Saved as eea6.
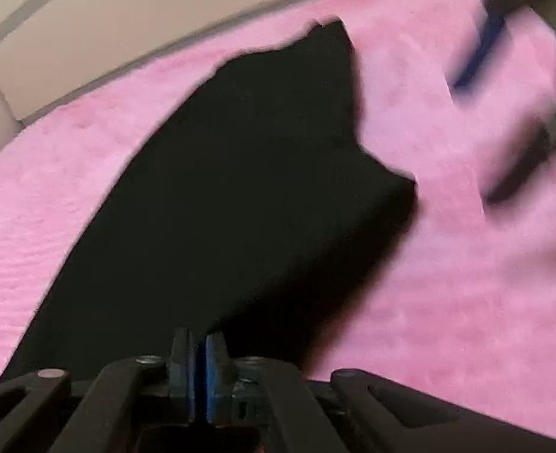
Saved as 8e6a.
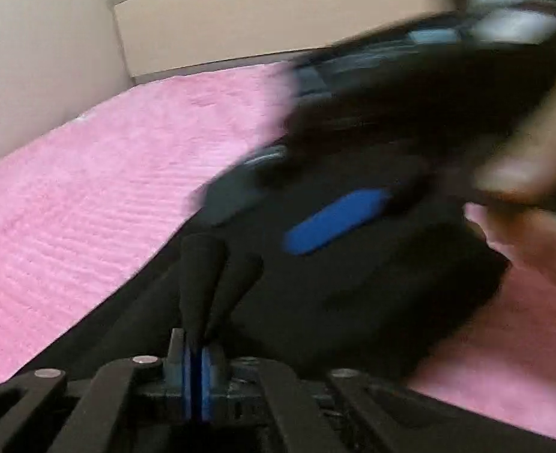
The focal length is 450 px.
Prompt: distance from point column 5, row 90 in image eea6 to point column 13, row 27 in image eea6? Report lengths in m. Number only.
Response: 0.253

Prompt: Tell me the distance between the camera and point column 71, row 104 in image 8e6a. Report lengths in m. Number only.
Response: 1.235

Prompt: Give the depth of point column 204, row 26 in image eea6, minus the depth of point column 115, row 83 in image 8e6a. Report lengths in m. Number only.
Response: -0.333

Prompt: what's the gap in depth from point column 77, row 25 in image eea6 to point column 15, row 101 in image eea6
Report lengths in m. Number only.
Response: 0.224

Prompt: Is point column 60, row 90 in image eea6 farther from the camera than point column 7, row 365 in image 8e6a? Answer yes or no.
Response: Yes.

